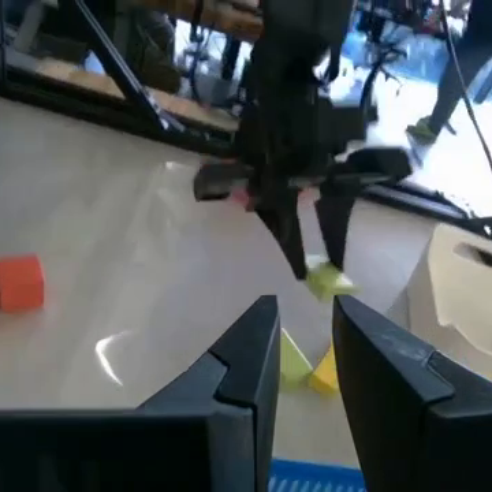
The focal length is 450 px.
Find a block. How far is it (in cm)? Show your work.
Position in the image: (330, 282)
Edges: (312, 293), (337, 268)
Size in pixels = √((337 − 312)² + (293 − 268)²) = 35 px
True size ≈ 2.8 cm
Distance from the camera = focal length × true size ÷ size in pixels = 450 × 2.8 ÷ 35 = 36.0 cm
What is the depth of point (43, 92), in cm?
60.2
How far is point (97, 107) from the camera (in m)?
0.61
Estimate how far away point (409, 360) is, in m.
0.07
